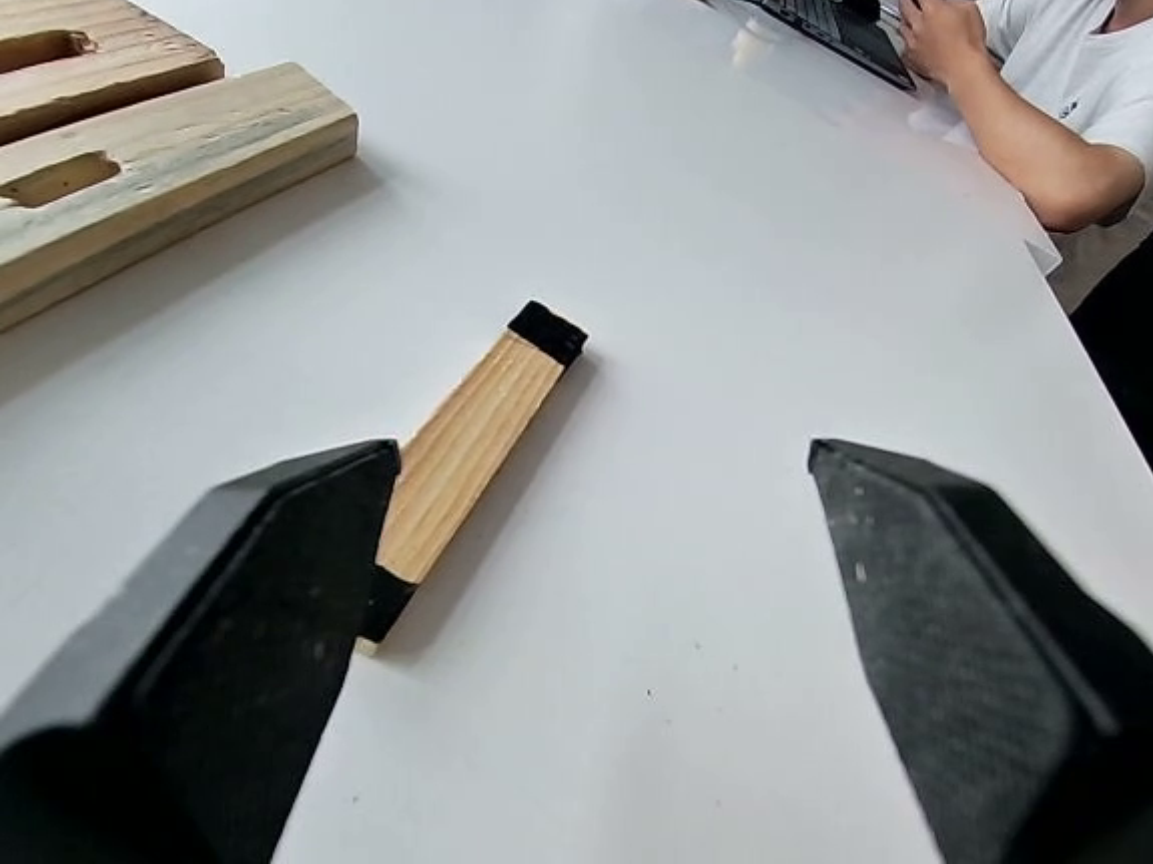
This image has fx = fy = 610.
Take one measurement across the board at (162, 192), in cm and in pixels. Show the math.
True size: about 4.3 cm
Endpoints: (123, 111), (185, 237)
Size in the image = sqrt((185 - 123)^2 + (237 - 111)^2) = 140 px
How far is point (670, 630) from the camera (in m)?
0.171
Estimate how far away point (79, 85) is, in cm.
17.8
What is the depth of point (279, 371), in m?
0.172
